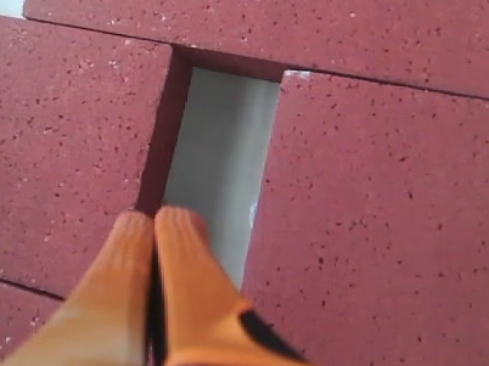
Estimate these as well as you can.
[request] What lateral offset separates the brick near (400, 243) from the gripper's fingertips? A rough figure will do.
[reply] Right by 4 inches.
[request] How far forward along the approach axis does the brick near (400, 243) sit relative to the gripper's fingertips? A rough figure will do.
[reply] 4 inches.
